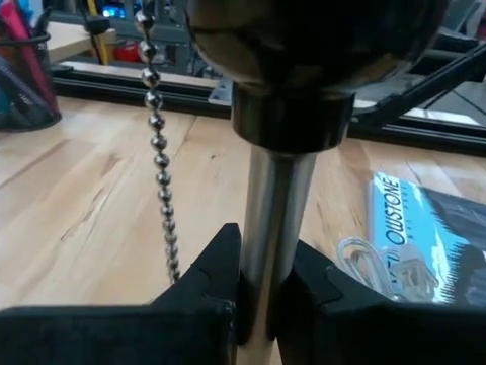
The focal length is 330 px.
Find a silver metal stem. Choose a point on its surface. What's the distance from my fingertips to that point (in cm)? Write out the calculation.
Where the fingertips would meet: pixel (256, 242), depth: about 11.0 cm
Silver metal stem: pixel (279, 171), depth: about 6.1 cm
Forward = object depth - fingertip depth = 6.1 - 11.0 = -4.9 cm
Right of the fingertips: about 0.0 cm
Down from the fingertips: about -2.1 cm
Total distance = sqrt(forward^2 + right^2 + down^2) = sqrt((-4.9)^2 + 0.0^2 + (-2.1)^2) = 5.3 cm
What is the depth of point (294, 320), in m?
0.072
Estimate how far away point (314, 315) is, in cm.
6.0
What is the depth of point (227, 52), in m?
0.052
